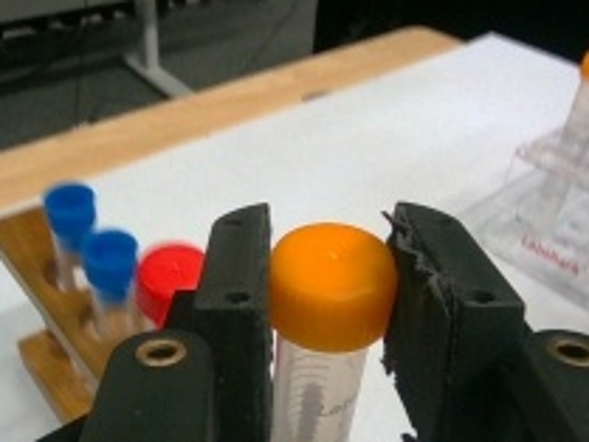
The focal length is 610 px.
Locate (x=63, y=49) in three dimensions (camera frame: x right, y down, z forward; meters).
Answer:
(-0.791, -0.587, 2.076)

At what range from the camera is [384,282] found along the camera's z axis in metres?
0.09

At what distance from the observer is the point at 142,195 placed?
40.7 centimetres

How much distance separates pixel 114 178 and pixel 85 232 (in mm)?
232

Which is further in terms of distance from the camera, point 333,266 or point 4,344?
point 4,344

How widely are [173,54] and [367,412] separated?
199.8 cm

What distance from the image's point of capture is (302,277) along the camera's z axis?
0.09 metres

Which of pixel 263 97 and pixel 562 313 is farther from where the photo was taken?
pixel 263 97

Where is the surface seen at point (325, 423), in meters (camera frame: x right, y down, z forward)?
(0.005, 0.034, 0.101)

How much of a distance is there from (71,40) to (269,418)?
229.3cm

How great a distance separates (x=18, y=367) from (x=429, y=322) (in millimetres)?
263

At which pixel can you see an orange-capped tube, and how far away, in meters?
[317, 387], 0.095 meters

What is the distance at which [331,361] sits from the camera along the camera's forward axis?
92mm

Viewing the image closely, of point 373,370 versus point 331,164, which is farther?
point 331,164

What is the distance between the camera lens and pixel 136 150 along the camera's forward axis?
1.598 feet

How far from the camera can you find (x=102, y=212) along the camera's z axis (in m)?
0.39

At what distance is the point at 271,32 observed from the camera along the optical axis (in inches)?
92.11

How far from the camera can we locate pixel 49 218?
193mm
